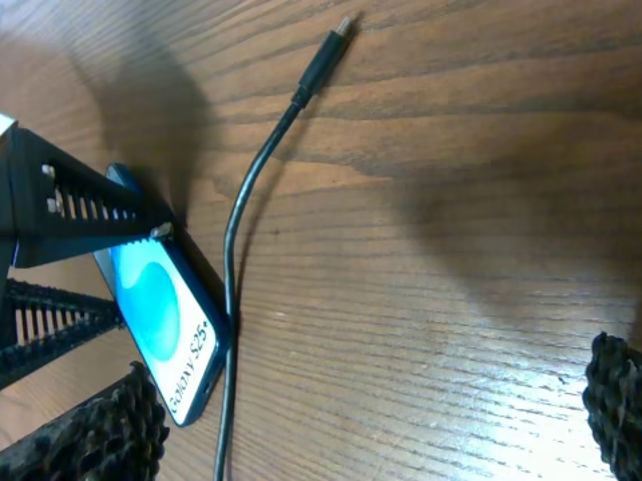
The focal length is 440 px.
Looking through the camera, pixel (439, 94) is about fourteen centimetres away.
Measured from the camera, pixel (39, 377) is forty-three centimetres away.
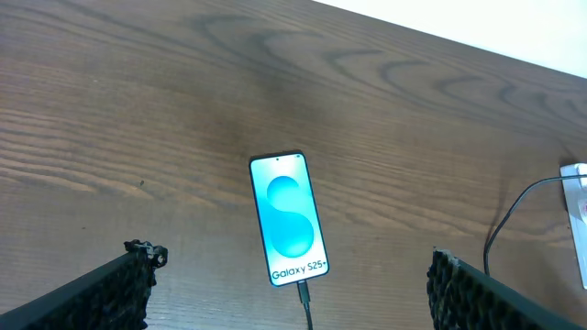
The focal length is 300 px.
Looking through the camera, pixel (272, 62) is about forty-four centimetres away.
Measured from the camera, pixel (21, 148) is thirty-three centimetres away.
